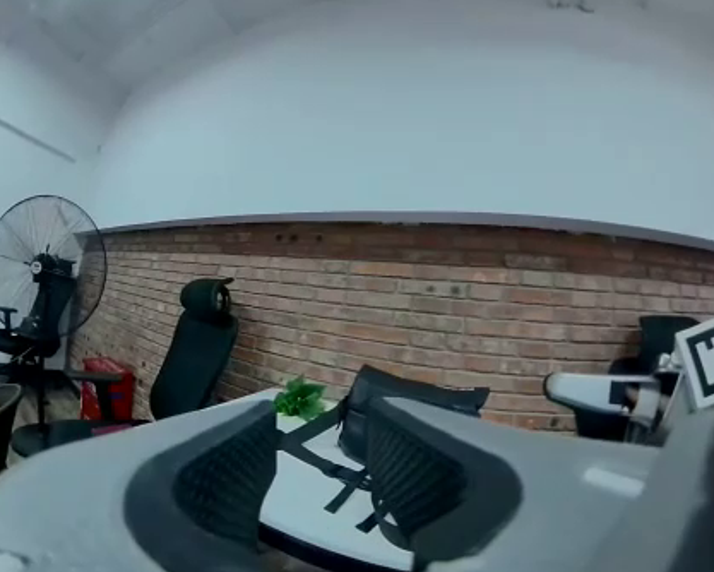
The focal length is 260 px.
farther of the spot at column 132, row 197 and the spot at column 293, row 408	The spot at column 132, row 197.
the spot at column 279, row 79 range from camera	106.1 centimeters.
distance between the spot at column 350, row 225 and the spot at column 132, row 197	145.1 centimeters.
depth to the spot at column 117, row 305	131.7 centimeters.
